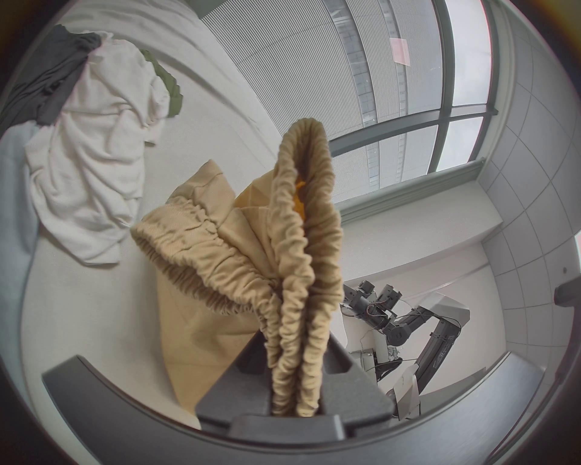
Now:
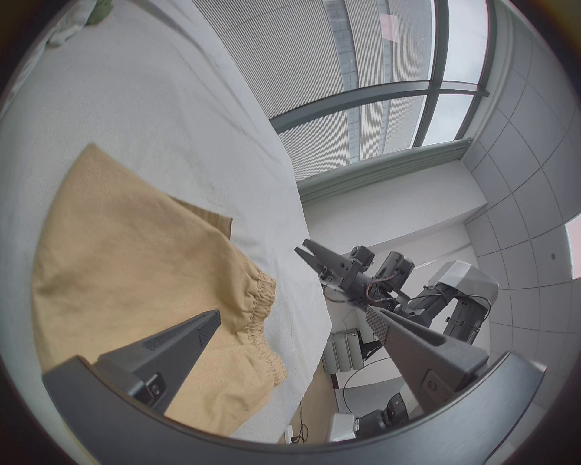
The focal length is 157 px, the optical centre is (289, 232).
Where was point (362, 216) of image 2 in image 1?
[381, 240]
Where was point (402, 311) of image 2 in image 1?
[391, 324]
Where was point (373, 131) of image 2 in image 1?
[391, 161]
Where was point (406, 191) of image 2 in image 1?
[424, 215]
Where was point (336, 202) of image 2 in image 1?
[356, 227]
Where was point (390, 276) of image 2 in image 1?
[383, 300]
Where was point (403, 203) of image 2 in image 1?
[421, 227]
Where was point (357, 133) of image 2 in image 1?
[375, 165]
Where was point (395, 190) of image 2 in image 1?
[413, 215]
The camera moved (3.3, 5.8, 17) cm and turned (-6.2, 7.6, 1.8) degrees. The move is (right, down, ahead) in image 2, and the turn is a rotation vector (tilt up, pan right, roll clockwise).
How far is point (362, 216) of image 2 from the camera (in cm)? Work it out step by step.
In image 1: (381, 240)
Lens distortion: too large to triangulate
Depth by eye ≈ 182.2 cm
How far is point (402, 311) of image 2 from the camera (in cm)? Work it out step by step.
In image 1: (391, 324)
Lens distortion: too large to triangulate
Depth by eye ≈ 21.5 cm
